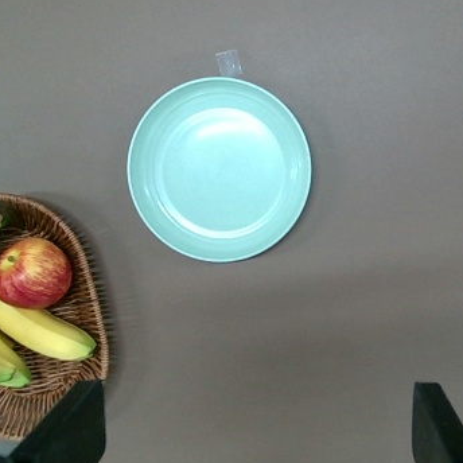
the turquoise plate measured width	0.20m
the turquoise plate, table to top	0.02m
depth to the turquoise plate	0.58m
